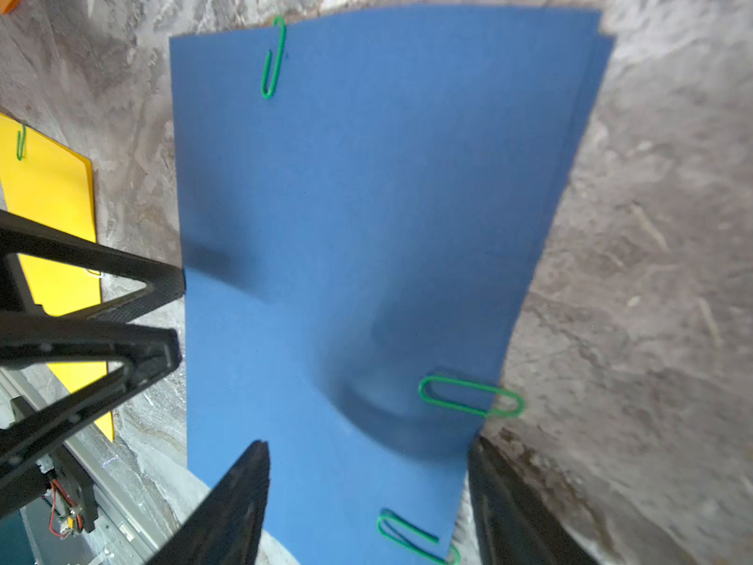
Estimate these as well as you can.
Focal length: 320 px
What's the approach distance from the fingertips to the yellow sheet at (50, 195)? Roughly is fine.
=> About 16 cm
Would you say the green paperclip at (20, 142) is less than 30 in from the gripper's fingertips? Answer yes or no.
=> Yes
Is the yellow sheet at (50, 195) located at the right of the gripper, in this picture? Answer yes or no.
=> No
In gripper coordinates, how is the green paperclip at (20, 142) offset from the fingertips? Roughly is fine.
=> Left by 25 cm; up by 7 cm; forward by 18 cm
